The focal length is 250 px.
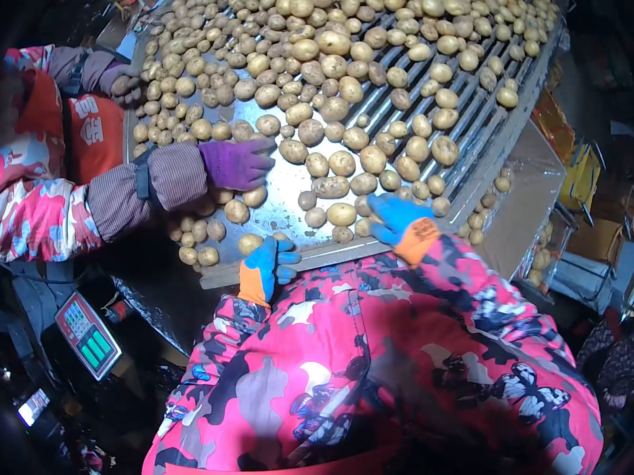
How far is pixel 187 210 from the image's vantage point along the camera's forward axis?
1.634ft

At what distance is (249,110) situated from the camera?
0.459m

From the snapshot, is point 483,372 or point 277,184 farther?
point 277,184

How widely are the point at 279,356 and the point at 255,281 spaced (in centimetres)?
22.9

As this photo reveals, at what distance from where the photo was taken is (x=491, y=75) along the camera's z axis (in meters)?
0.349

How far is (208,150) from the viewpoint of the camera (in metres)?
0.372

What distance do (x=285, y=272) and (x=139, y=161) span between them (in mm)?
347

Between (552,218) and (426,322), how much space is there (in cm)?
85.9

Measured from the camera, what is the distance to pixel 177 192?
34.1cm

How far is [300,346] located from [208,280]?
37.4 cm

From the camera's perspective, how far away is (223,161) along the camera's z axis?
15.25 inches

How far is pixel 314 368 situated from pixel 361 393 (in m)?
0.044

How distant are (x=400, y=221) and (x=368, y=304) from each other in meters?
0.212

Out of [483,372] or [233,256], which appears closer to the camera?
[483,372]

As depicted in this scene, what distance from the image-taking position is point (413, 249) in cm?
37.0

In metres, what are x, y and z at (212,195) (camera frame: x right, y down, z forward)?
(-0.221, -0.088, 0.479)

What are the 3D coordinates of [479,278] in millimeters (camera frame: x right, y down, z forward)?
(236, 62, 297)

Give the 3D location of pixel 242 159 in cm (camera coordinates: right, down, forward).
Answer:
(-13.4, -13.7, 40.4)

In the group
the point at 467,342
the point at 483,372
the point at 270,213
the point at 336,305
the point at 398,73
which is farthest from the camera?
the point at 270,213

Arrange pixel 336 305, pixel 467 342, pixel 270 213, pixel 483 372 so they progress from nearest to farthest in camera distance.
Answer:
pixel 483 372 → pixel 467 342 → pixel 336 305 → pixel 270 213

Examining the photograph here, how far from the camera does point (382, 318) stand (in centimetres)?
19.9

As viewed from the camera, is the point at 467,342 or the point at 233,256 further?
the point at 233,256

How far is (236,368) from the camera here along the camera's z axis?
0.615 feet
